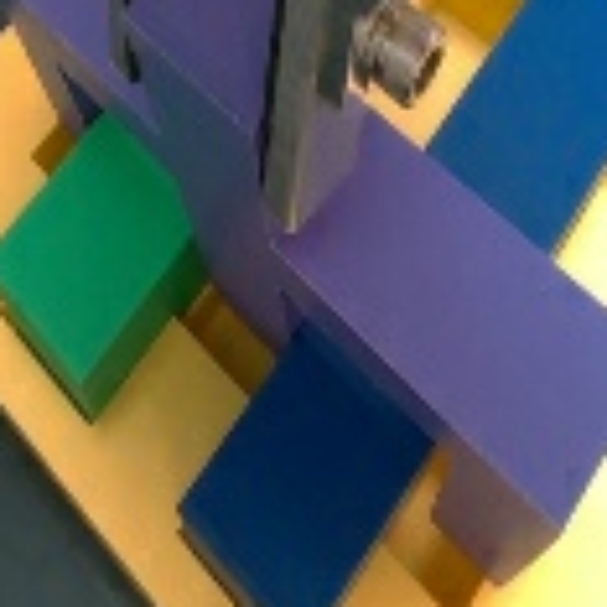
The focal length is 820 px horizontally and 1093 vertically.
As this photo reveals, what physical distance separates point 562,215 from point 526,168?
0.013 m

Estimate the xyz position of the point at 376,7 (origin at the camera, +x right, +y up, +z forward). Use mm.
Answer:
(9, 28, 105)

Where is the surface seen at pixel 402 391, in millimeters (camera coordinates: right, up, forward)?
(18, -12, 156)

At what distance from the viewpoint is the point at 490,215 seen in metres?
0.158

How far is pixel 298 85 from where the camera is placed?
115mm

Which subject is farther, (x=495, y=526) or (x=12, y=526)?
(x=12, y=526)

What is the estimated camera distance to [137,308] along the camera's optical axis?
7.96 inches

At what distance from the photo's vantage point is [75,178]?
0.696 feet

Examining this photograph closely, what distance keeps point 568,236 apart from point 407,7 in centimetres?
13.6

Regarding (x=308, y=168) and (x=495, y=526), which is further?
(x=495, y=526)

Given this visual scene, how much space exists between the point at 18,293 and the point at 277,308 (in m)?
0.068

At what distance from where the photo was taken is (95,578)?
25.9cm

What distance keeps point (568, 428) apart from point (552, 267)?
0.022 metres

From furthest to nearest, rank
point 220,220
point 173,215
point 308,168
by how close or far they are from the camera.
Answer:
point 173,215
point 220,220
point 308,168

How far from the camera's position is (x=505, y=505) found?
156 mm

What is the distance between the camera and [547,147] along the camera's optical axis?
0.723 feet

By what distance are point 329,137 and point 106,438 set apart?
0.114m

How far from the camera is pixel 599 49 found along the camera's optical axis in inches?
9.07

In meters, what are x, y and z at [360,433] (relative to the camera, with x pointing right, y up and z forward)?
(0.013, -0.022, 0.193)

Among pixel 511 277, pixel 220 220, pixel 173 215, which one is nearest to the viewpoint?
pixel 511 277

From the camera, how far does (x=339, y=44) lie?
0.109m

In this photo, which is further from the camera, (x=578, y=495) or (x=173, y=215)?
(x=173, y=215)

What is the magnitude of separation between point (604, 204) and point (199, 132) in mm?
143
